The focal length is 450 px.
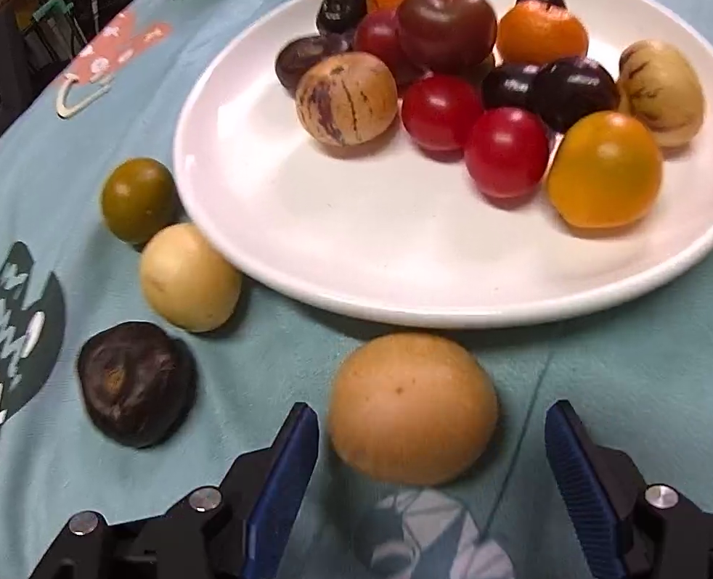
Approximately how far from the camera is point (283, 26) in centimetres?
22.7

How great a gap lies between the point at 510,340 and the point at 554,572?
0.072 metres

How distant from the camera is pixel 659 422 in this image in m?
0.107

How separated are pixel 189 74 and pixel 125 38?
0.593 ft

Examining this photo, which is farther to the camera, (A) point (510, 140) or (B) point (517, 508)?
(A) point (510, 140)

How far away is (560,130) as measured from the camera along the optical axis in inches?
5.34

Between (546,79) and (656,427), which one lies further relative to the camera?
(546,79)

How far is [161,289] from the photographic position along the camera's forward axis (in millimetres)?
140

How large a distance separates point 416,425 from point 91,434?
13.4 centimetres

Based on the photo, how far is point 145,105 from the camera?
26.0cm

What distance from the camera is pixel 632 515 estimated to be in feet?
0.208

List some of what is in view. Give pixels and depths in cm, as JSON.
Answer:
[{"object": "pale yellow fruit", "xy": [190, 277], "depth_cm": 14.0}, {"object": "greenish-orange fruit", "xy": [139, 199], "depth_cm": 17.7}, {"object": "tan round fruit", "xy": [415, 408], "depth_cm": 10.4}, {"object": "dark wrinkled fruit", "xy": [137, 382], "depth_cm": 13.4}]

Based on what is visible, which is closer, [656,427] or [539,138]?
[656,427]

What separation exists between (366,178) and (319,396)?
8.7 centimetres

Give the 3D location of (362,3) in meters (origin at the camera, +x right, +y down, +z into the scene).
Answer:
(-0.003, -0.157, 0.210)

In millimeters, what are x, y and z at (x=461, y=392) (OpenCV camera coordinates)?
(25, 26, 106)

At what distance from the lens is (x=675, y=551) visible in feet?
0.164

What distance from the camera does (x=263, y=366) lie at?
15.0 centimetres
